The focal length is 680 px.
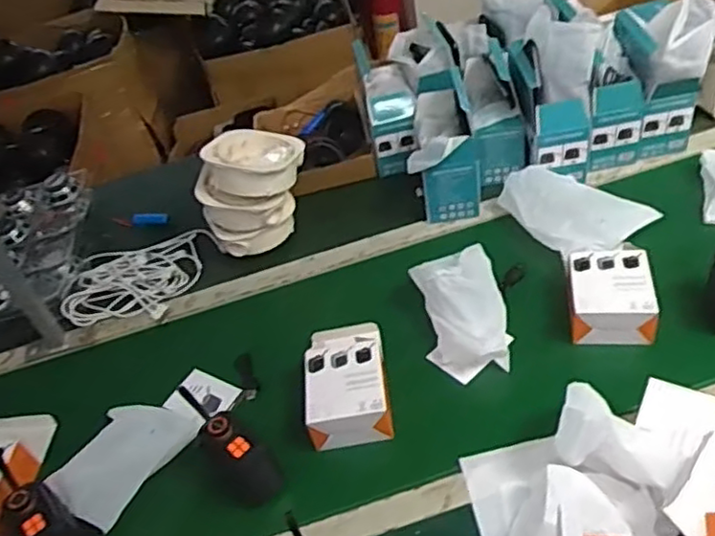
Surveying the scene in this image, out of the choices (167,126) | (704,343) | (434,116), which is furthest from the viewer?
(167,126)

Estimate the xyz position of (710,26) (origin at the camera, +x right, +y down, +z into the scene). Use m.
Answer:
(0.536, -0.367, 1.025)

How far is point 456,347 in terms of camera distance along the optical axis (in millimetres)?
881

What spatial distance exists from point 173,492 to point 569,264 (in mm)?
602

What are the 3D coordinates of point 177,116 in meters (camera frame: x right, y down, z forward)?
(-0.648, -0.546, 2.438)

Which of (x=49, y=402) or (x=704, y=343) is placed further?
(x=49, y=402)

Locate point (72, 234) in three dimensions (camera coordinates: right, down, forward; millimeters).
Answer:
(-537, -64, 1274)

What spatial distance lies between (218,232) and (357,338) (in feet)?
1.140

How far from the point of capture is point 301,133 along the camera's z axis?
1.373 m

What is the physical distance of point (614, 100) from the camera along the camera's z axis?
42.55 inches

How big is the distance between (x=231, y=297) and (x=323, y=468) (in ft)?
1.225

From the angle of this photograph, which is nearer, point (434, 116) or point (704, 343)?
point (704, 343)

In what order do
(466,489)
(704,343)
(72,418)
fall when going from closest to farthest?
(466,489) → (704,343) → (72,418)

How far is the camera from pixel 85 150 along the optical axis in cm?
194.8

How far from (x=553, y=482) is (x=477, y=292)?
29.5 cm

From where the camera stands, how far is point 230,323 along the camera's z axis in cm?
105.3

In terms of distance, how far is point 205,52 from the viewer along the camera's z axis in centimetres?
239.2

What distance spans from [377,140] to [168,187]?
1.392ft

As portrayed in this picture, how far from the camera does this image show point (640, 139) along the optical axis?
1.125 m

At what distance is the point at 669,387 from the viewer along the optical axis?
74.4 centimetres

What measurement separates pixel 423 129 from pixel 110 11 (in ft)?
5.764

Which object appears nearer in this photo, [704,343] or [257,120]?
[704,343]

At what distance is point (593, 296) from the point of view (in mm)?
872
